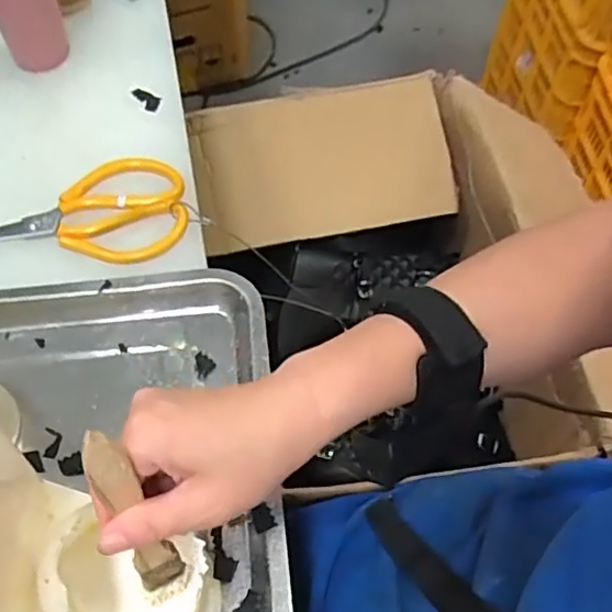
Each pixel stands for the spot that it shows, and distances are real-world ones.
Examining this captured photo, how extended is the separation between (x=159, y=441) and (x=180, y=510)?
0.106ft

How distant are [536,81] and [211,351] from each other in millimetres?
1345

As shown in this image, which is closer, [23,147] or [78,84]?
[23,147]

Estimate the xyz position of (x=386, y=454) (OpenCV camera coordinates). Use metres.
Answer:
(0.042, 0.082, 0.341)

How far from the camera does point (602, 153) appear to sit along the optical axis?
1.356 m

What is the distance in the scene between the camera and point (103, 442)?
247mm

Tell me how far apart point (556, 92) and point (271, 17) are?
989 mm

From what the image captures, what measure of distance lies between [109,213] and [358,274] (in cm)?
36.1

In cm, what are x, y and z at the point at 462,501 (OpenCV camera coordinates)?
(10.8, 14.0, 44.6)

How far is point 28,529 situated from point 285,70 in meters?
1.823

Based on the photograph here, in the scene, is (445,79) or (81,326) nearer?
(81,326)

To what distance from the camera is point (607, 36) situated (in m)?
1.384

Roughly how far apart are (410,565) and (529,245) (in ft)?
0.695

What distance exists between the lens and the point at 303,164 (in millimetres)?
830

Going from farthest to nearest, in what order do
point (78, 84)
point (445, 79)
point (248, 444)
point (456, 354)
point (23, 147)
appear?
point (445, 79), point (78, 84), point (23, 147), point (456, 354), point (248, 444)

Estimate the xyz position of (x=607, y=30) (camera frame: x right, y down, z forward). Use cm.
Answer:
(53.1, -46.3, 137.8)

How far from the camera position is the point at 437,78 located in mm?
866

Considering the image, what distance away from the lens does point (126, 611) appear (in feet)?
1.067

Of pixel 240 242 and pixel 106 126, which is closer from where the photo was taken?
pixel 106 126

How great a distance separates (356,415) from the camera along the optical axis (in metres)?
0.298

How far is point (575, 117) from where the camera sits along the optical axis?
1.494m

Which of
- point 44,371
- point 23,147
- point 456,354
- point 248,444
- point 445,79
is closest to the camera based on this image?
point 248,444

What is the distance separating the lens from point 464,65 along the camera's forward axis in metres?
2.353
